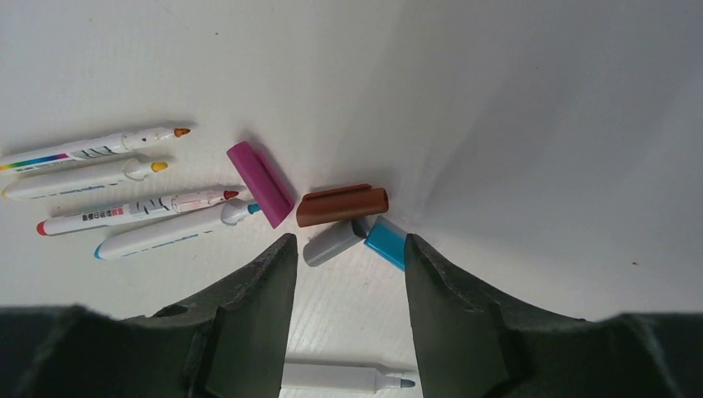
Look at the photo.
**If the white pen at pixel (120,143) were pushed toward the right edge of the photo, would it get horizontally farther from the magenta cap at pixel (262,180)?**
no

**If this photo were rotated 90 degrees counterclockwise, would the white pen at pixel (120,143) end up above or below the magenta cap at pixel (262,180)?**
below

